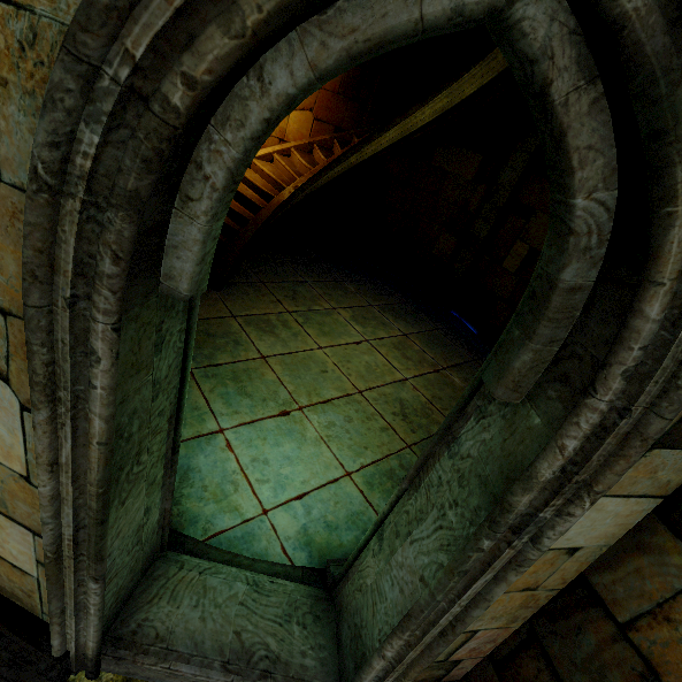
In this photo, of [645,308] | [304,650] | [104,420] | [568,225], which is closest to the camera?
[645,308]

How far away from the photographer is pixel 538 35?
2.92ft

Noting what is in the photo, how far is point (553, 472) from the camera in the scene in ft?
4.41

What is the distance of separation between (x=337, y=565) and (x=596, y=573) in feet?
6.87

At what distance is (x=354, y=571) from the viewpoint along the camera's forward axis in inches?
107

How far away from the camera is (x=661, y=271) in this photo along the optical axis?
976 mm

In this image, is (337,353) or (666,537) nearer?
(666,537)

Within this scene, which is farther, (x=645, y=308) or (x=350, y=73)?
(x=350, y=73)

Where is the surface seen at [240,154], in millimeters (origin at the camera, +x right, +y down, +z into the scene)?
(-297, -549, 1089)

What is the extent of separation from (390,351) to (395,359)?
242 mm

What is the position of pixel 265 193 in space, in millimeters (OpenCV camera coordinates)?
(-1548, -2976, 7472)

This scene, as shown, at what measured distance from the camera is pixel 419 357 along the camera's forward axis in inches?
284

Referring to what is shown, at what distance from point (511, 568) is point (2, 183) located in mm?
2311

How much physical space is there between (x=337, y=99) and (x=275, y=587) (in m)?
9.51

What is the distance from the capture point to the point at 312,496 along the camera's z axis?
3.97 m

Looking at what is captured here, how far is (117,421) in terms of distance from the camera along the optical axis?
1.43 meters

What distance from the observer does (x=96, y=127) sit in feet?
2.79

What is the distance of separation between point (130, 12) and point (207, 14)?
150mm

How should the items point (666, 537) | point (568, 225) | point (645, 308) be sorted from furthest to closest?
point (666, 537) → point (568, 225) → point (645, 308)

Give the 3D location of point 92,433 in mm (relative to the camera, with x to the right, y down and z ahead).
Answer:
(-912, 339, 1320)

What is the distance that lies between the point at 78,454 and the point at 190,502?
2.38 metres

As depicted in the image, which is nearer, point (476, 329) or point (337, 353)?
point (337, 353)

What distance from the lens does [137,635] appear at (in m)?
2.39
